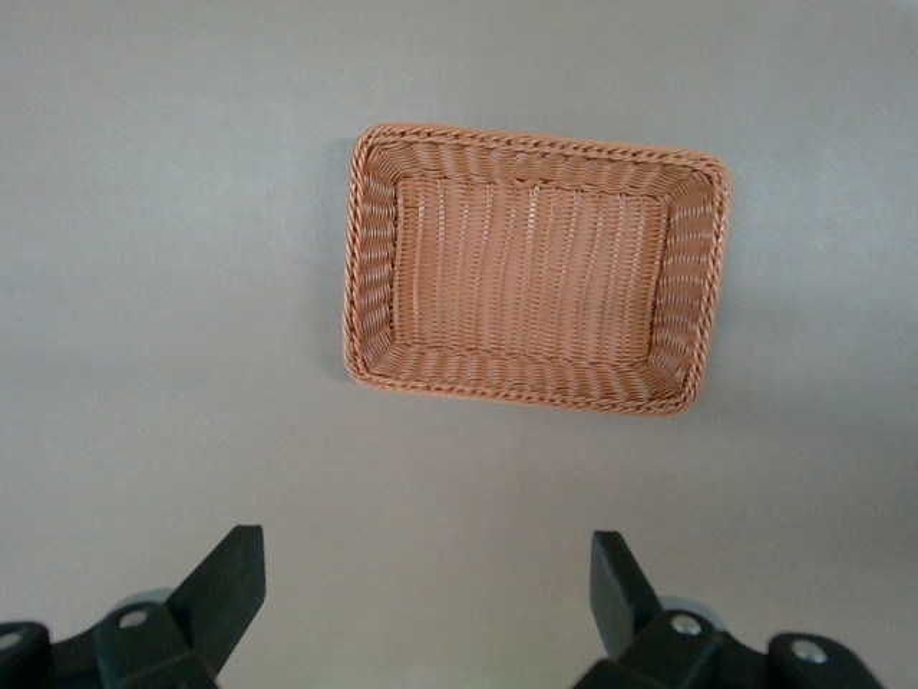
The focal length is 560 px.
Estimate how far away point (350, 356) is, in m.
0.534
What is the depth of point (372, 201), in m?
0.527
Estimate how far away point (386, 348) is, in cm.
57.5
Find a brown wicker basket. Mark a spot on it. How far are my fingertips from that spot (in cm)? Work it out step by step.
Where the fingertips would meet: pixel (428, 561), depth ≈ 16.4 cm
Brown wicker basket: pixel (524, 269), depth ≈ 57.1 cm
Forward = object depth - fingertip depth = 57.1 - 16.4 = 40.7 cm
Right of the fingertips ≈ 7.3 cm
Down from the fingertips ≈ -14.6 cm
Straight-line distance = √(forward² + right² + down²) = √(40.7² + 7.3² + (-14.6)²) = 43.9 cm
